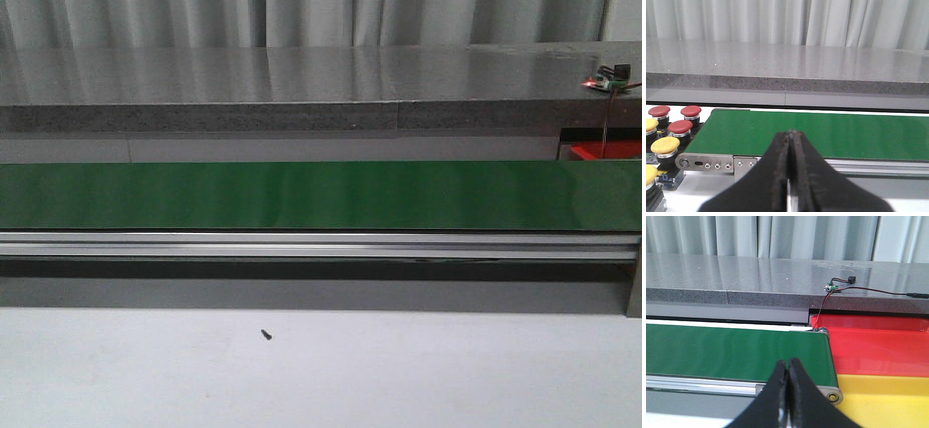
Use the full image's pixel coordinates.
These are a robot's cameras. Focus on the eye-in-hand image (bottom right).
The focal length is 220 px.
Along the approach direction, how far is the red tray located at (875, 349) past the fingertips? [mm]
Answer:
The fingertips would come level with the red tray located at (875, 349) after a forward move of 348 millimetres.
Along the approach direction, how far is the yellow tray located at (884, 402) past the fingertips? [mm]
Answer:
The fingertips would come level with the yellow tray located at (884, 402) after a forward move of 186 millimetres.
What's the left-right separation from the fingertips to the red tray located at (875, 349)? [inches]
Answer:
Relative to the jaws, the side-to-side position of the red tray located at (875, 349) is 7.9 inches right.
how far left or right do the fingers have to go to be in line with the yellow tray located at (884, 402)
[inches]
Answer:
The off-center distance of the yellow tray located at (884, 402) from the gripper centerline is 6.1 inches right.
